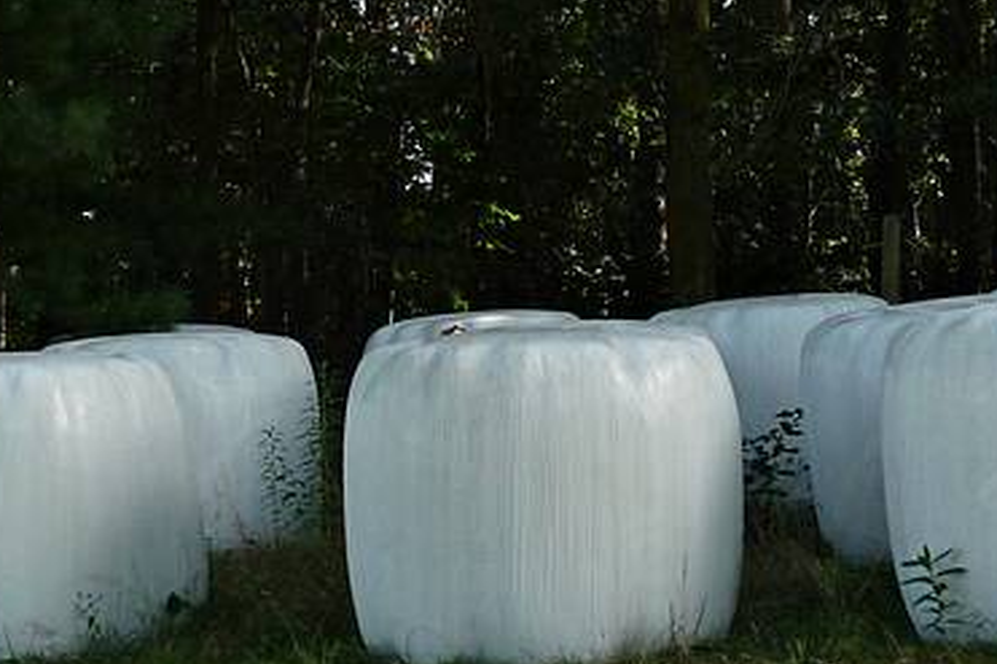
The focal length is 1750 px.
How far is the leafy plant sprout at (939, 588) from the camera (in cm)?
444.5
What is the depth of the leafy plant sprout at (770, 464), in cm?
638.7
